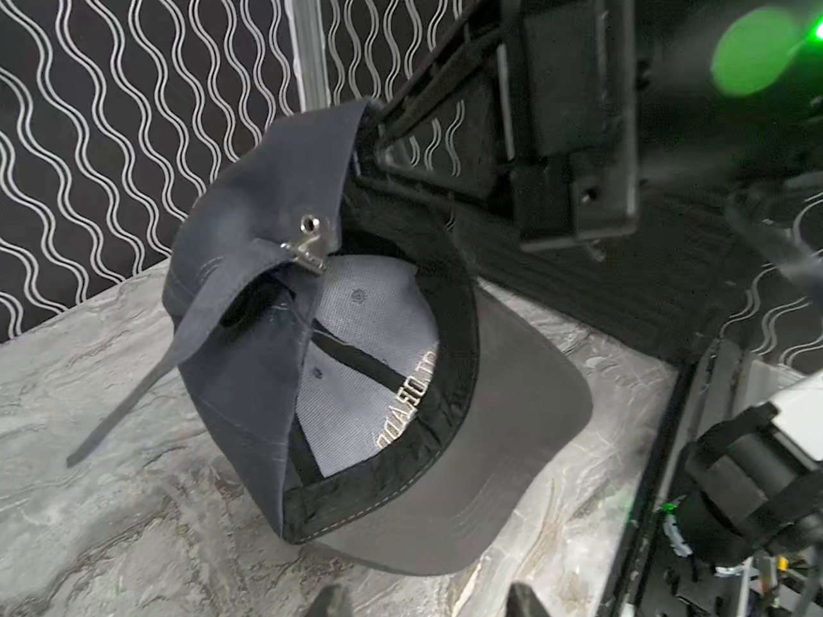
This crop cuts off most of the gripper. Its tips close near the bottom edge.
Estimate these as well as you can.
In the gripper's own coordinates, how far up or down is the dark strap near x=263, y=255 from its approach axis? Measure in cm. 5.0 cm up
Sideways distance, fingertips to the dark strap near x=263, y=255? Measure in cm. 6.0 cm left
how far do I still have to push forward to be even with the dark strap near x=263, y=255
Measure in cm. About 9.6 cm
